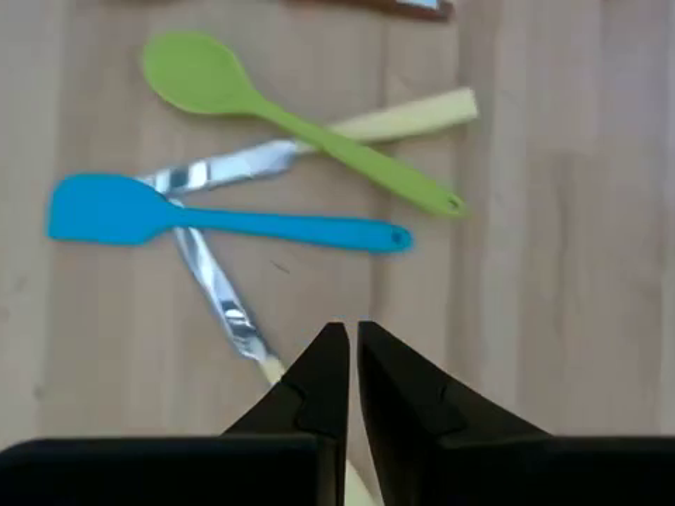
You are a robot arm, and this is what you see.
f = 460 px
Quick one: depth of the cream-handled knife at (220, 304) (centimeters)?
25.8 cm.

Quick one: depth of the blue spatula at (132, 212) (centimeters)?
24.9 cm.

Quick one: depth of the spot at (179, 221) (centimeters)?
25.3 cm.

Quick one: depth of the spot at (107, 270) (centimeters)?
25.1 cm.

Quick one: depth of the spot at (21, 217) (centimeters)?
24.5 cm.

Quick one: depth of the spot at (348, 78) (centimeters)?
27.7 cm.

